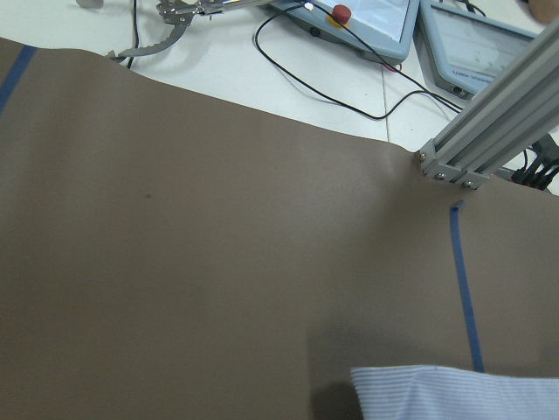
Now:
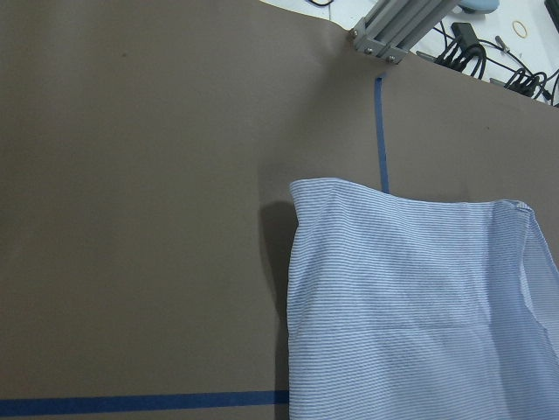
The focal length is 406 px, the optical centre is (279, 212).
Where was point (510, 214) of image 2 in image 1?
out of view
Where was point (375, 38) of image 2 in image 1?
[448, 162]
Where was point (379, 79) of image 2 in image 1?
[455, 209]
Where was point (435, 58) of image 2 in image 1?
[510, 172]
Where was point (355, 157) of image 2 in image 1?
[432, 312]
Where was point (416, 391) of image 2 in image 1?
out of view
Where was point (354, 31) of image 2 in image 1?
[421, 154]
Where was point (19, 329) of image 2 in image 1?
out of view
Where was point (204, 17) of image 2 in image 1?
[248, 148]
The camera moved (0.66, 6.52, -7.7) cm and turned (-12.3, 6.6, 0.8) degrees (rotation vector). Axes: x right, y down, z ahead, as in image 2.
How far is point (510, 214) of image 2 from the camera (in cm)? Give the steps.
Same point in image 1: out of view, so can't triangulate
Depth by eye ≈ 48.2 cm
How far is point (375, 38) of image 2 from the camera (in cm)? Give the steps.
Same point in image 1: (448, 162)
Lens distortion: small
With the camera's turn undone = (448, 162) rotated by (12.3, -6.6, -0.8) degrees = (401, 72)
Shift in y = 72 − 38 = 34 px
Pixels from centre = 72 − 212 = -140 px
Depth = (focal length × move down − pixels from centre × move ahead) ÷ shift = (406 × 6.52 − (-140) × (-7.7)) ÷ 34 = (2647.12 − 1078) ÷ 34 = 1569.12 ÷ 34 = 46.2 cm
